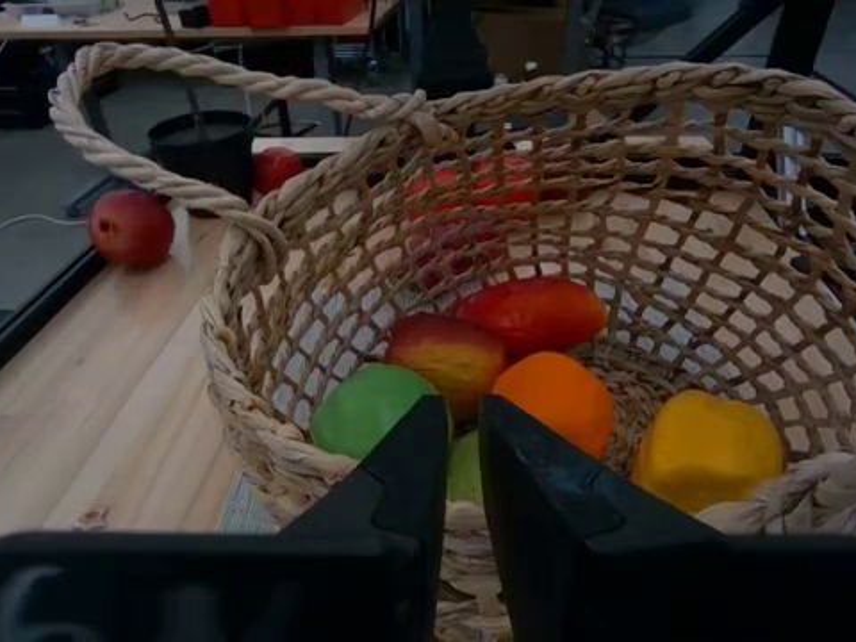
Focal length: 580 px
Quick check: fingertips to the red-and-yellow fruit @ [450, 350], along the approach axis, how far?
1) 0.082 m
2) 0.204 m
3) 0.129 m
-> 2) 0.204 m
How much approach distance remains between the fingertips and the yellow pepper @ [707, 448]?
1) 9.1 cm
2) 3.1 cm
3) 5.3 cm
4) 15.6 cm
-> 4) 15.6 cm
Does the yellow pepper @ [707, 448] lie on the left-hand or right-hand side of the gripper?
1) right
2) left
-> 1) right
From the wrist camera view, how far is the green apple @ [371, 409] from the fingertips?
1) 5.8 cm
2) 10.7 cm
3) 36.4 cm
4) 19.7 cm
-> 4) 19.7 cm
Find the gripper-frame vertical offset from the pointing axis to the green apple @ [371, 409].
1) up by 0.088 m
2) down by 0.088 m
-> 2) down by 0.088 m
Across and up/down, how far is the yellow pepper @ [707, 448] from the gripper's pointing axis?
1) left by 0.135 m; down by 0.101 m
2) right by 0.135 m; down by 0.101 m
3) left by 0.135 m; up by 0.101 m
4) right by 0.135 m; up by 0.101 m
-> 2) right by 0.135 m; down by 0.101 m
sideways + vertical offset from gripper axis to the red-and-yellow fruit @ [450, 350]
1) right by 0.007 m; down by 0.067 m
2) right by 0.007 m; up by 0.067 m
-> 1) right by 0.007 m; down by 0.067 m
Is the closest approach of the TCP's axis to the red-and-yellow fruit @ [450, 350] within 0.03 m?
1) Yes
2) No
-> 2) No
